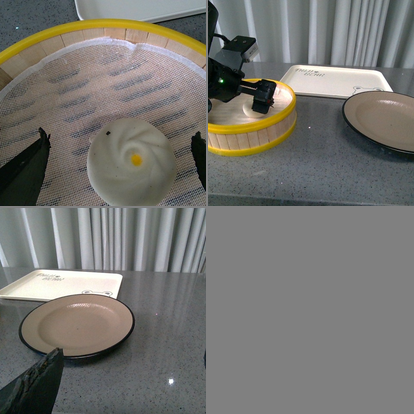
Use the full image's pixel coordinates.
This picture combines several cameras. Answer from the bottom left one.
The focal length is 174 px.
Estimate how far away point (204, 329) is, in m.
0.41
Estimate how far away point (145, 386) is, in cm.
27.2
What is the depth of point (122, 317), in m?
0.37
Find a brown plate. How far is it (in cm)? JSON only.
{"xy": [76, 323], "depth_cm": 38.7}
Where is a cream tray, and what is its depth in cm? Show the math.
Position in the image: (59, 284)
Edge pixels: (7, 285), (120, 285)
Apparent size = 120 − 7 = 113 px
Real size ≈ 38.7 cm
Distance from the camera = focal length × real size ÷ apparent size = 174 × 38.7 ÷ 113 = 59.6 cm
